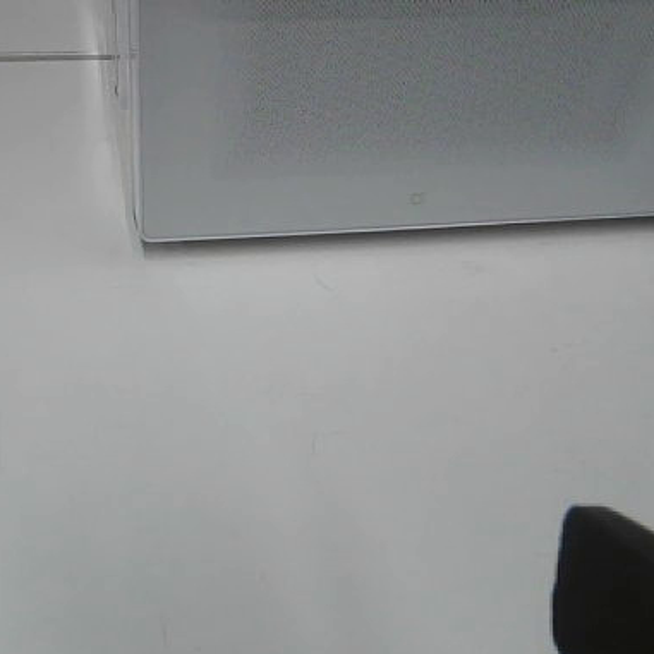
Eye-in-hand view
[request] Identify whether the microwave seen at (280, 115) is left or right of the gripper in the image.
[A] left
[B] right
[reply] [B]
